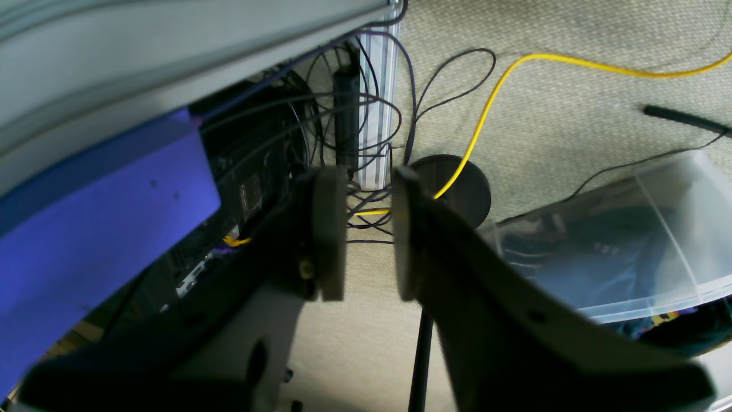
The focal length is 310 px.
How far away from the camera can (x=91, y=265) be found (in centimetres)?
10.4

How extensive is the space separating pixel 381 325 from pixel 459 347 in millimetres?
1143

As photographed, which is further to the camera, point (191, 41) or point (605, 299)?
point (605, 299)

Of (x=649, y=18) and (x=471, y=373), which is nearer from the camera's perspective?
(x=471, y=373)

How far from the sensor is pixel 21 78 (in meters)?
0.090

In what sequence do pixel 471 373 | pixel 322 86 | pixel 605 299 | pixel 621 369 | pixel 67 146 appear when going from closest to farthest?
1. pixel 621 369
2. pixel 471 373
3. pixel 67 146
4. pixel 605 299
5. pixel 322 86

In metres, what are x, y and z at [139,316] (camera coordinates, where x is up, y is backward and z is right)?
(-0.139, -0.396, -0.288)

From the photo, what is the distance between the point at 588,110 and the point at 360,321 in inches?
37.40

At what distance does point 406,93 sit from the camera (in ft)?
2.029

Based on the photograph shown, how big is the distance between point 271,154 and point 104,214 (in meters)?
0.536

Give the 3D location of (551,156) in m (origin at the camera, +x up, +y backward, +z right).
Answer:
(0.100, -0.623, 0.369)

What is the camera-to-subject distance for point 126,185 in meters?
0.110

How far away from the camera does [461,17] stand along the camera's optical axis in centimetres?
52.5

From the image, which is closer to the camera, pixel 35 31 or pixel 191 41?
pixel 35 31

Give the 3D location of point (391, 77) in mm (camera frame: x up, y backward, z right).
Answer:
(246, -599, 49)

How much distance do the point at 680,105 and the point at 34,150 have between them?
77.5 cm

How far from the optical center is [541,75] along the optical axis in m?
0.546

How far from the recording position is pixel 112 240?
0.358 feet

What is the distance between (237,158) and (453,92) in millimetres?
413

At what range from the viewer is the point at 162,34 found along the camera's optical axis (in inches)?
5.04

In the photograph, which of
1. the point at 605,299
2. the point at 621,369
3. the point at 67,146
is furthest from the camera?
the point at 605,299

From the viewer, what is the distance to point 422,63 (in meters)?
0.582

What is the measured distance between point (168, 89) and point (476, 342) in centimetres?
15.6
